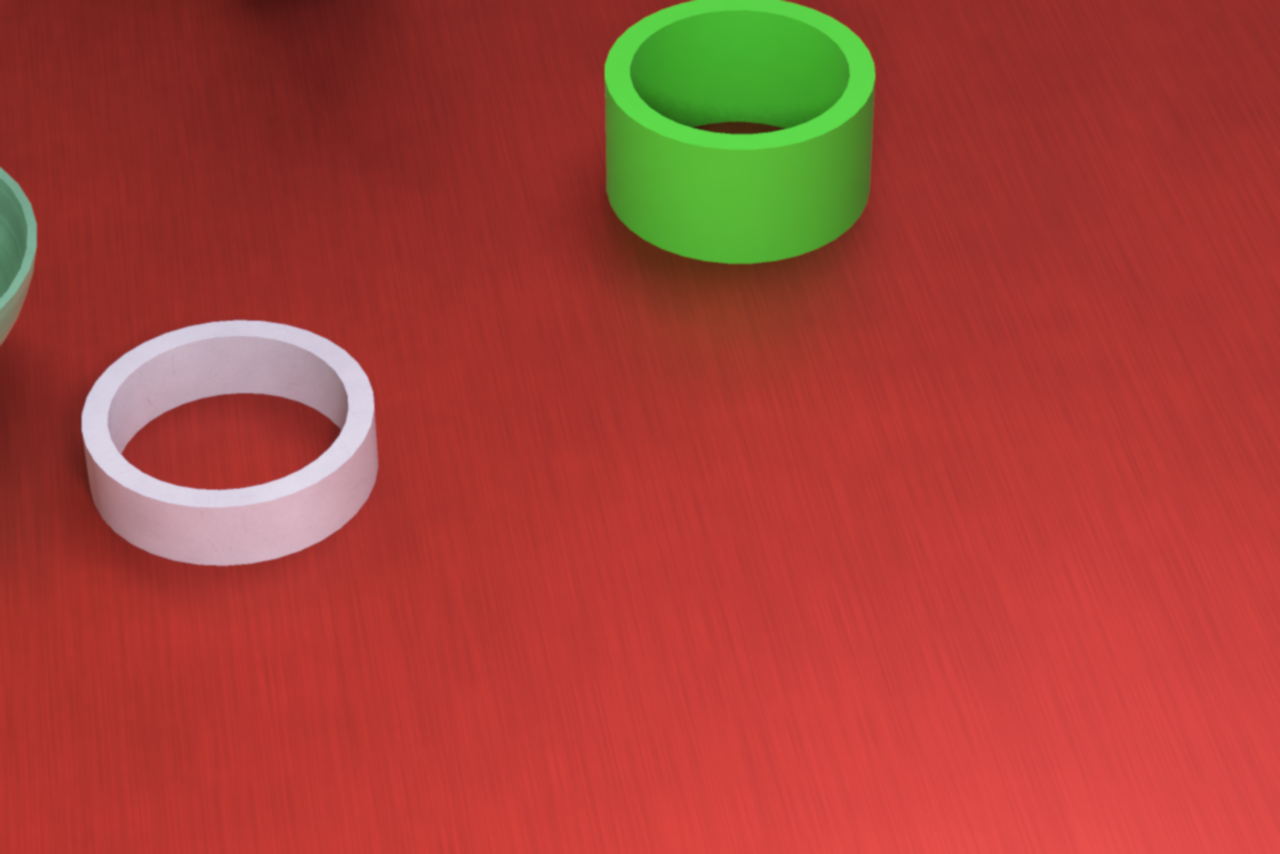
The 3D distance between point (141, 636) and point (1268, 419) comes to 14.5 inches.
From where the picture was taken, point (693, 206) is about 46.0 inches away.
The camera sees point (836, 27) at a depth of 47.5 inches.
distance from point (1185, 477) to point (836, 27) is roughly 8.6 inches
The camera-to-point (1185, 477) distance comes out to 43.1 inches.
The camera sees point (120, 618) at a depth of 41.2 inches.
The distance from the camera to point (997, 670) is 40.5 inches.
